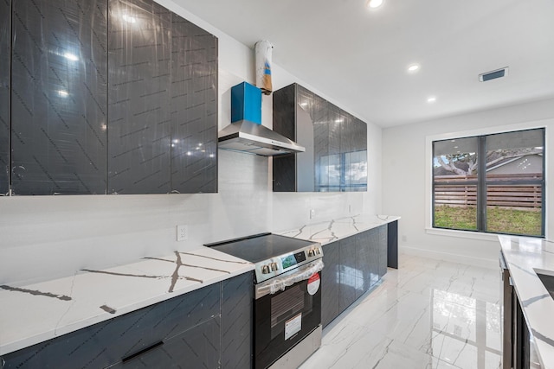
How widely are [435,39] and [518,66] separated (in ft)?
4.13

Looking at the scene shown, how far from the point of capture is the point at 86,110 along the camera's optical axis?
42.5 inches

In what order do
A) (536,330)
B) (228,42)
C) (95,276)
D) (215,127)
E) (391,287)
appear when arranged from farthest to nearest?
(391,287), (228,42), (215,127), (95,276), (536,330)

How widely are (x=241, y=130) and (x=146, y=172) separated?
2.28 feet

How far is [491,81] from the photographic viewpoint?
281 centimetres

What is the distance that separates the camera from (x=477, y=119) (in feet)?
13.0

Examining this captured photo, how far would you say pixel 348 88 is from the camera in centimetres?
312

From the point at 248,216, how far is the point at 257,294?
868 mm

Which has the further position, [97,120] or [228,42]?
[228,42]

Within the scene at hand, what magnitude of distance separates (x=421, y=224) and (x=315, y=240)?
3.48m

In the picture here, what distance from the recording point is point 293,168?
2.27m

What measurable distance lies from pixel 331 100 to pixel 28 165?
3.38 metres

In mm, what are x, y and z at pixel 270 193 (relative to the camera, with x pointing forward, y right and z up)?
(2441, -68, -91)

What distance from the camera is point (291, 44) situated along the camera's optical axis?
2146 millimetres

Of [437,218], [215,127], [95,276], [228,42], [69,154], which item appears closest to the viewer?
[69,154]

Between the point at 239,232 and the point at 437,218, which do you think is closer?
the point at 239,232

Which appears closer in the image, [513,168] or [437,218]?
[513,168]

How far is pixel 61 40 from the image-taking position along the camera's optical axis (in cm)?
102

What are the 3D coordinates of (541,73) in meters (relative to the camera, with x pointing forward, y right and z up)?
(2.60, 2.96, 1.25)

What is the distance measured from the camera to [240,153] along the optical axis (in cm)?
214

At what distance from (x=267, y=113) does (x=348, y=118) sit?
1309mm

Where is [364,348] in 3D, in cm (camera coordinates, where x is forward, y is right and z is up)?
(200, 76, -142)

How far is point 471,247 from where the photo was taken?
4051mm
